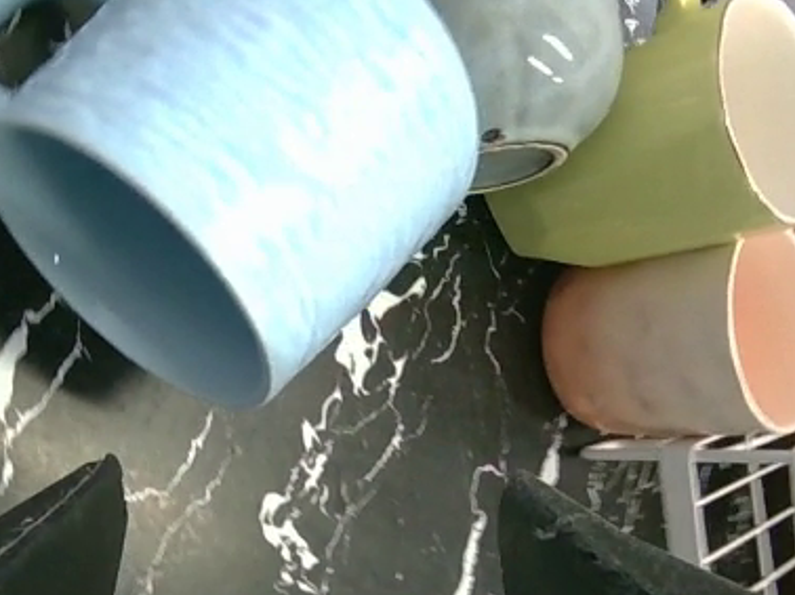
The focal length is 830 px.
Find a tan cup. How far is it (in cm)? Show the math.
Pixel: (703, 341)
Edge pixels: (670, 257), (700, 433)
Apparent span = √((700 - 670)² + (433 - 257)²) = 179 px
Actual span ≈ 7.2 cm
Depth = focal length · actual span / apparent span = 830 · 7.2 / 179 = 33.4 cm
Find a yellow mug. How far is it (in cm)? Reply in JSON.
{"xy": [714, 146], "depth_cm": 26.1}
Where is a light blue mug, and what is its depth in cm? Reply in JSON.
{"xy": [236, 152], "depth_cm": 16.5}
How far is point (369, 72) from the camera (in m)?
0.18
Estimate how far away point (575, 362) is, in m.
0.35
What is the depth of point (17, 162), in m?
0.20
